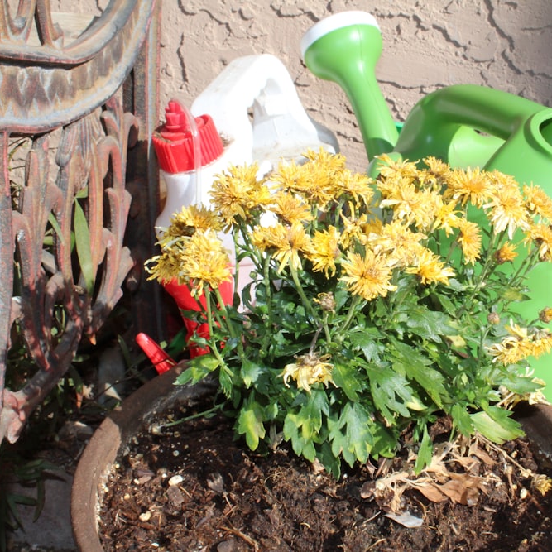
In camera coordinates, the watering can cap located at (335, 26) has a depth of 1149 mm.
The green watering can located at (548, 164) sits 946 mm from the camera.
The direct distance between the watering can cap located at (335, 26) and pixel (483, 295) works out to 371 mm.
Along the camera's viewing axis, pixel (367, 279) is 762 mm out.
Checking pixel (381, 251) against pixel (534, 57), the one with less depth is pixel (381, 251).
The segment joining the green watering can located at (548, 164) and pixel (367, 279) has a length of 246 mm.
The camera is separated from pixel (483, 295) by 906 mm.
